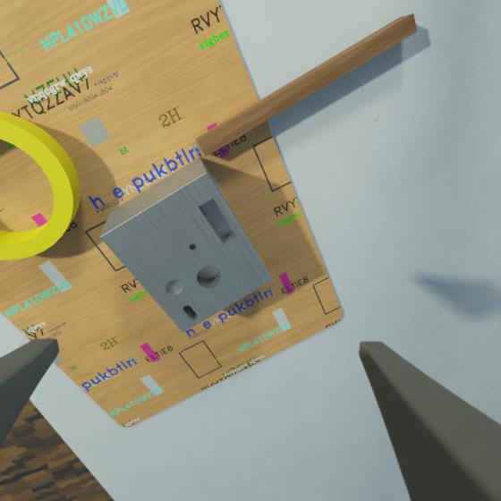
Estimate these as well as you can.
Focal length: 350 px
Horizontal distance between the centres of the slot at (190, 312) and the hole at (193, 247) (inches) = 2.2
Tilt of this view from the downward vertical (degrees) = 28
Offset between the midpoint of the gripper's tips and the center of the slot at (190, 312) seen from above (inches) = 3.7
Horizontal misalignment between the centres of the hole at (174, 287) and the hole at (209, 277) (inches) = 1.1
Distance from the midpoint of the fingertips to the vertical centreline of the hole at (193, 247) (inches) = 1.5
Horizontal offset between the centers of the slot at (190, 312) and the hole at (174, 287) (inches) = 1.0
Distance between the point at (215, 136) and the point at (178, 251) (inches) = 3.5
